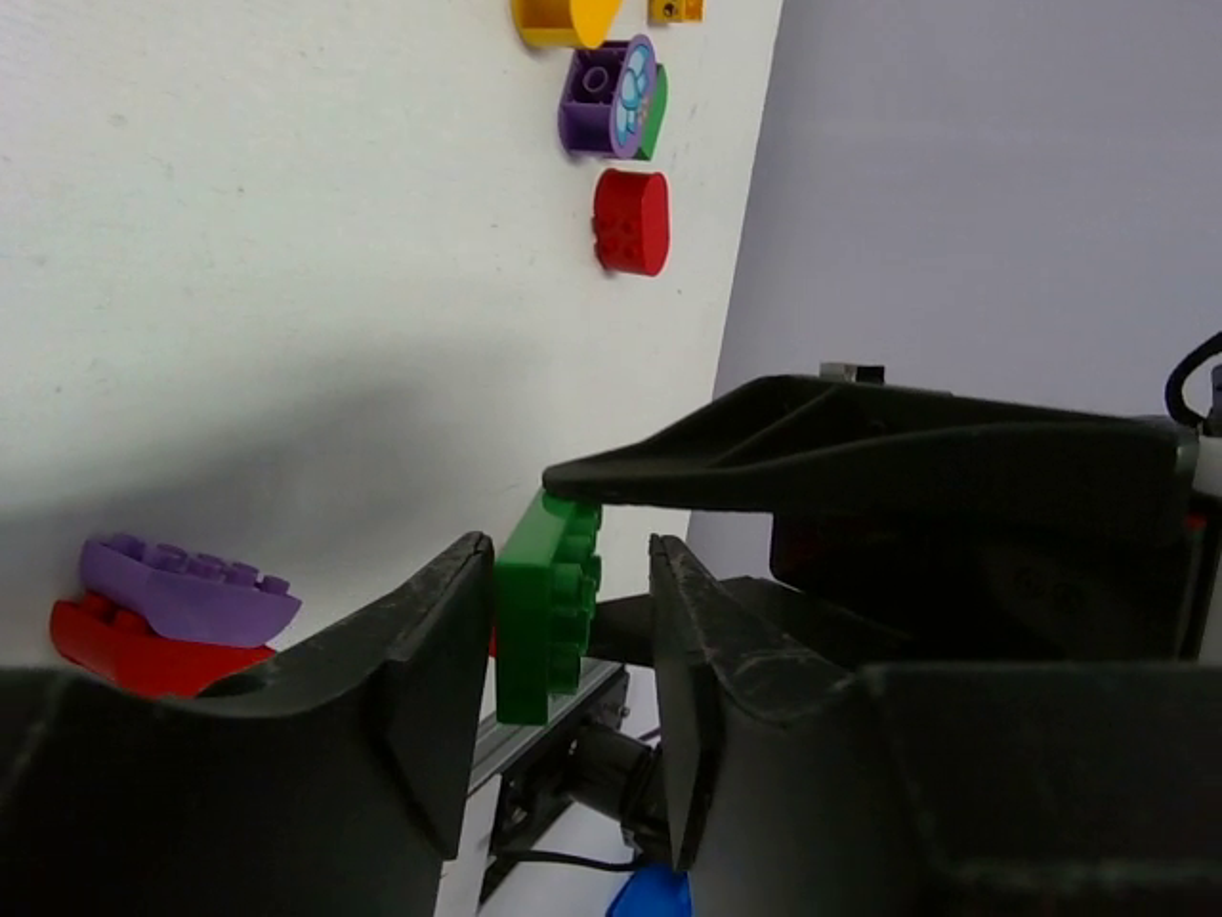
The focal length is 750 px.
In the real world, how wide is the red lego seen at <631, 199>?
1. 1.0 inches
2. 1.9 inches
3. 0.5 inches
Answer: 2.
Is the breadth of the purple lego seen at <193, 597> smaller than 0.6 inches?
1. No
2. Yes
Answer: 1.
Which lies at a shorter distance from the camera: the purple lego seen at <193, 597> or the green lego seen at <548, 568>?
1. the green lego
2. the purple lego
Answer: 1.
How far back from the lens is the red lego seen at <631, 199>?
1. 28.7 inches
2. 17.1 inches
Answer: 2.
